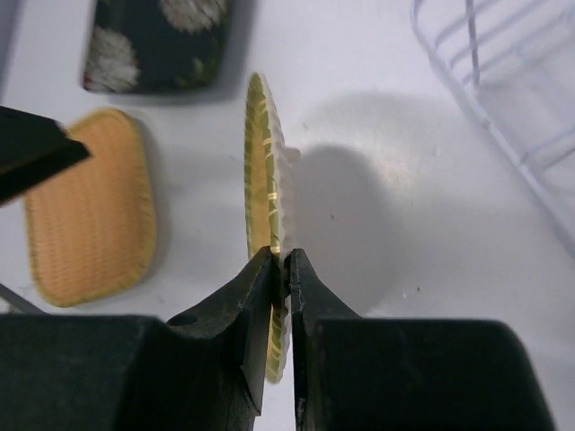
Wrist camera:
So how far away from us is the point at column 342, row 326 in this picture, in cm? Roughly 3.4 centimeters.
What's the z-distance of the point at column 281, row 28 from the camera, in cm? Roughly 31.0 centimeters.
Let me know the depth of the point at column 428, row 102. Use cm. Roughly 25.4 centimeters.
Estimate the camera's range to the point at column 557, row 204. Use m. Roughly 0.217 meters.
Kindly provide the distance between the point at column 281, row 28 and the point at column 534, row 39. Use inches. Roughly 7.6 inches.
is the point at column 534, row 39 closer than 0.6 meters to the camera Yes.
